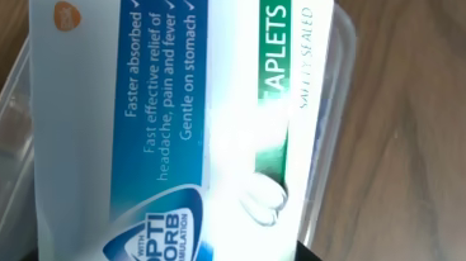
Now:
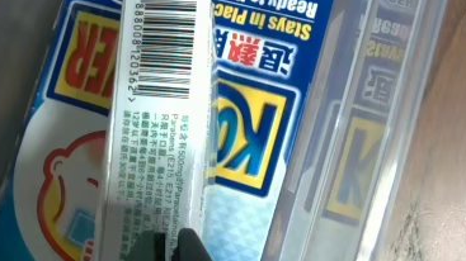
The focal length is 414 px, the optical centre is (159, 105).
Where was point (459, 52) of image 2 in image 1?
[390, 162]
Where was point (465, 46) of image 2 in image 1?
[394, 158]
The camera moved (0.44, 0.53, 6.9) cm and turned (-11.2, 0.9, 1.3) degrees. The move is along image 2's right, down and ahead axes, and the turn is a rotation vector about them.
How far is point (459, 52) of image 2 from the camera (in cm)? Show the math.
Match in image 1: (390, 162)
Lens distortion: small
Corrected for the turn = (390, 162) rotated by (11.2, -0.9, -1.3) degrees = (380, 75)
Shift in x = 380 − 459 = -79 px
Pixels from centre = 380 − 159 = 221 px
Depth = (focal length × move right − pixels from centre × move ahead) ÷ shift = (414 × 0.44 − 221 × 6.9) ÷ (-79) = (182.16 − 1524.9) ÷ (-79) = -1342.74 ÷ (-79) = 17.0 cm
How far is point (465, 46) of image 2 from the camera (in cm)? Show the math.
Match in image 1: (394, 158)
Lens distortion: small
Corrected for the turn = (394, 158) rotated by (11.2, -0.9, -1.3) degrees = (385, 71)
Shift in x = 385 − 465 = -80 px
Pixels from centre = 385 − 159 = 226 px
Depth = (focal length × move right − pixels from centre × move ahead) ÷ shift = (414 × 0.44 − 226 × 6.9) ÷ (-80) = (182.16 − 1559.4) ÷ (-80) = -1377.24 ÷ (-80) = 17.2 cm
